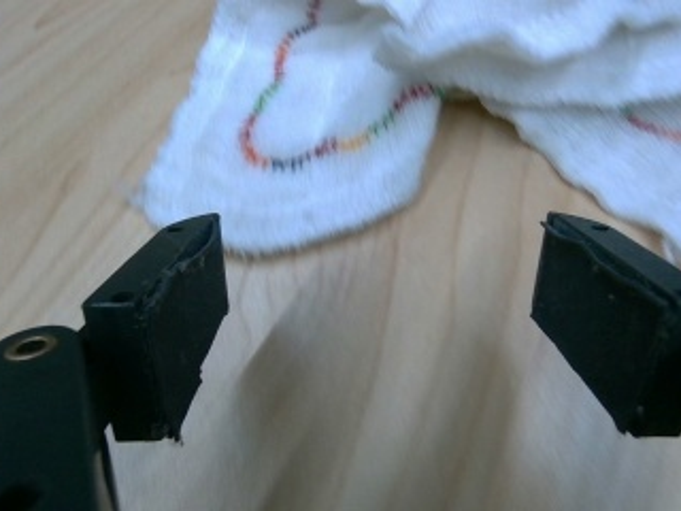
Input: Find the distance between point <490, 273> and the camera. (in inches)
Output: 4.9 in
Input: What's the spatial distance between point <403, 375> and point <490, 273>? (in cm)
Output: 3.7 cm
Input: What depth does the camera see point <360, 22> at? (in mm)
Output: 170 mm
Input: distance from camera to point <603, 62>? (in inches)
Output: 5.2 in
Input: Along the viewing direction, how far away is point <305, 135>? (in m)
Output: 0.148 m
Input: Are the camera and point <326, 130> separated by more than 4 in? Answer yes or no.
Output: Yes
